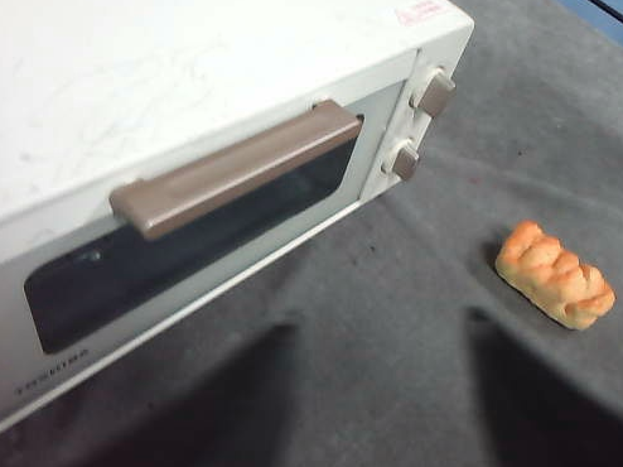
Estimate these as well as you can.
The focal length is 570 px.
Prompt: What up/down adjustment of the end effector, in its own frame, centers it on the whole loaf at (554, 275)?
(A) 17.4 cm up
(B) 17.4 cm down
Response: B

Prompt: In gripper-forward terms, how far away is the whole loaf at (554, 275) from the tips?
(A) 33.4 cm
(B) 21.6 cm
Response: A

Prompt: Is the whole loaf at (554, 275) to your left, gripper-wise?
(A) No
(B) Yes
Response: A

